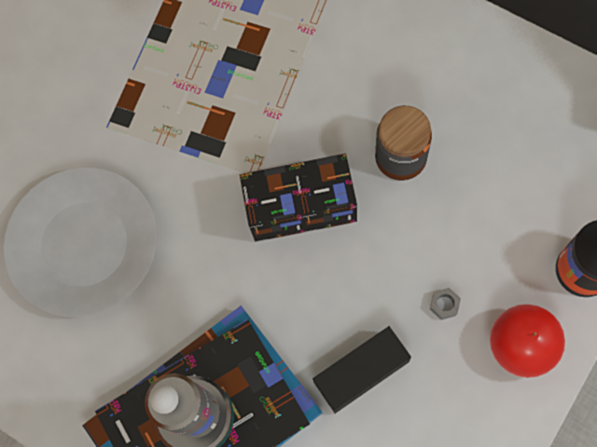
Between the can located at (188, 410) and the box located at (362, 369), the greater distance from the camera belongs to the box.
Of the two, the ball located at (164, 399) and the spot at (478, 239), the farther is the spot at (478, 239).
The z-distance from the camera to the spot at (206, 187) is 1133 mm.
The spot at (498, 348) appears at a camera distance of 999 mm.
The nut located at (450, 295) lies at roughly 1061 mm from the camera.
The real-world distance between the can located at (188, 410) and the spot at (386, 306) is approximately 320 mm.
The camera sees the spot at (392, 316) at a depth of 1073 mm.
